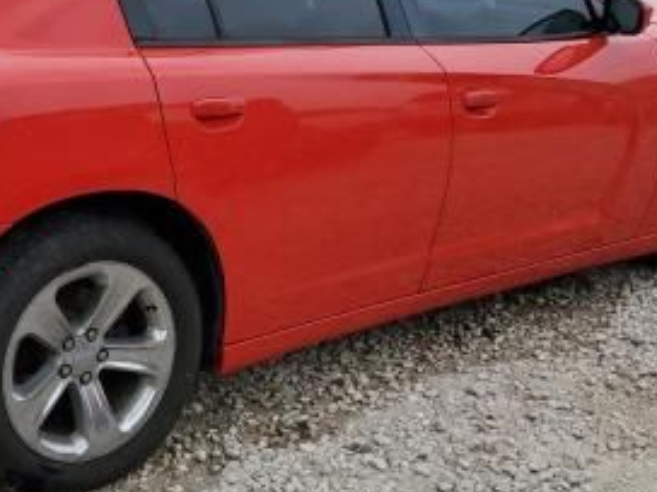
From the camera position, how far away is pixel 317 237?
3145 mm

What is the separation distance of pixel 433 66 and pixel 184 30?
0.83 metres

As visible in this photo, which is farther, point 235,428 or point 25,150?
point 235,428

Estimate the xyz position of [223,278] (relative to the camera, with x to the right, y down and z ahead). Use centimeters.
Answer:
(-27, 8, 296)

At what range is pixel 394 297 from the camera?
11.4ft

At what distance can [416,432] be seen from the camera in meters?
3.33

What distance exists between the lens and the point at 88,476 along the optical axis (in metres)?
2.79

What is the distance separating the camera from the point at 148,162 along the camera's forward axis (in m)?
2.69

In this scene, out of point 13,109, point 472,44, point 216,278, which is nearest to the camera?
point 13,109

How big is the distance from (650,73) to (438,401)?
4.69ft

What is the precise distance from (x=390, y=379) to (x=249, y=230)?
0.91m

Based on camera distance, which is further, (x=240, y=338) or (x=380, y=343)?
(x=380, y=343)

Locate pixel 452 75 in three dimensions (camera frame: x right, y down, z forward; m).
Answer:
(0.35, -0.49, 3.42)

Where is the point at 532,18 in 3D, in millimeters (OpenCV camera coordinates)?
(638, -725, 3837)

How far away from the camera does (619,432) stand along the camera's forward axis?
345 centimetres

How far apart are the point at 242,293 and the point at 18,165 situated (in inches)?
30.4

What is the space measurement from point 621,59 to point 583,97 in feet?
0.95

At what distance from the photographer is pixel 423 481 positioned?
3.09 meters

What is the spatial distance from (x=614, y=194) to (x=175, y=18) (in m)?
1.89

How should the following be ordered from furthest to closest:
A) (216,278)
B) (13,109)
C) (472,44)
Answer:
1. (472,44)
2. (216,278)
3. (13,109)

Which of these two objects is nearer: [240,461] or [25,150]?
[25,150]

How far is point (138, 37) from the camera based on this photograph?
2757mm

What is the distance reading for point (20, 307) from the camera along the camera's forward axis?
2.53m
